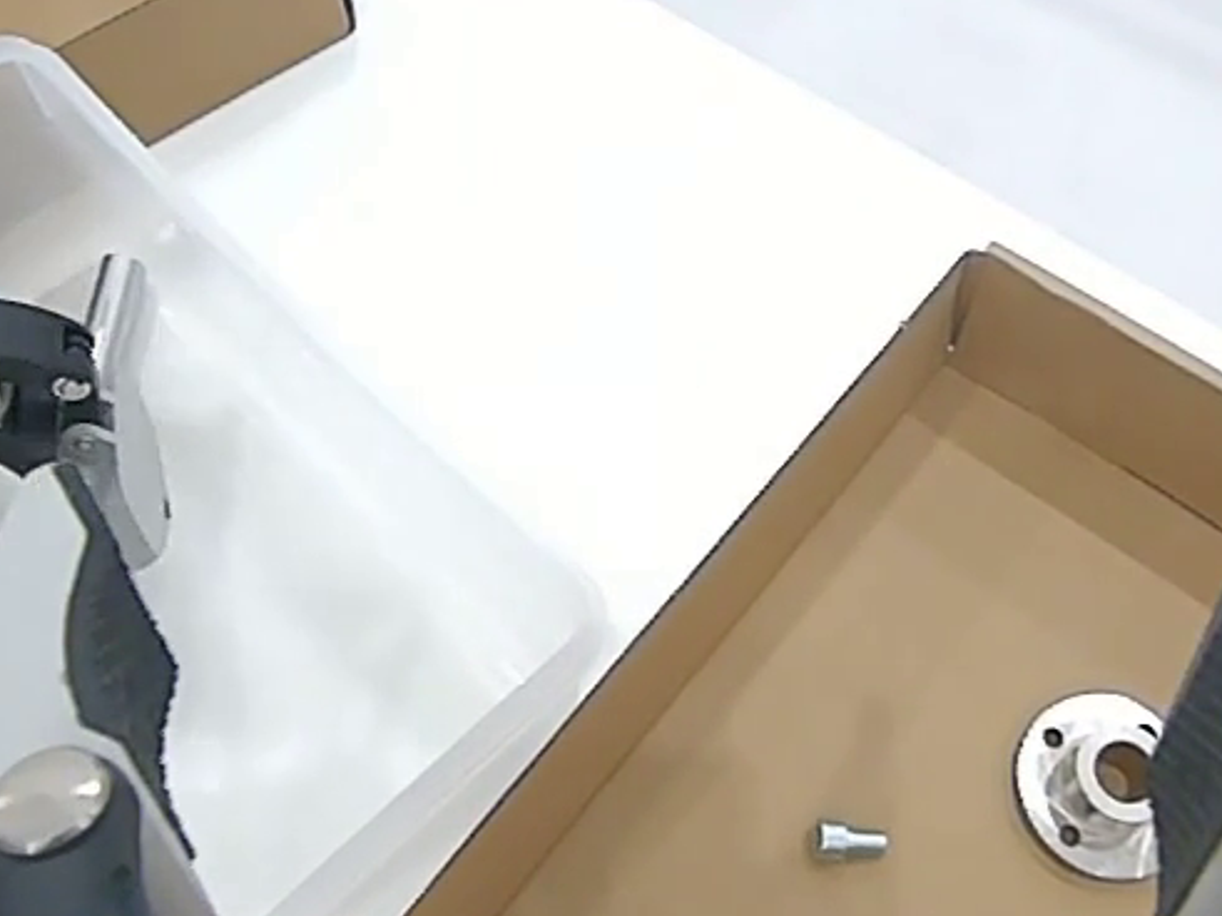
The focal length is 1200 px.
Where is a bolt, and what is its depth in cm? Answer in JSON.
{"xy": [844, 845], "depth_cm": 34.0}
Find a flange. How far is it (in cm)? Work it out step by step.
Pixel: (1088, 770)
Edge pixels: (1081, 876), (1088, 692)
Size in the image = sqrt((1088 - 1081)^2 + (876 - 692)^2) = 184 px
Physical size: about 5.1 cm
Depth = focal length * physical size / size in the image = 1200 * 5.1 / 184 = 33.3 cm
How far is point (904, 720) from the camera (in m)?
0.36
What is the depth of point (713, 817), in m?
0.35
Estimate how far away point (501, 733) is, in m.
0.35
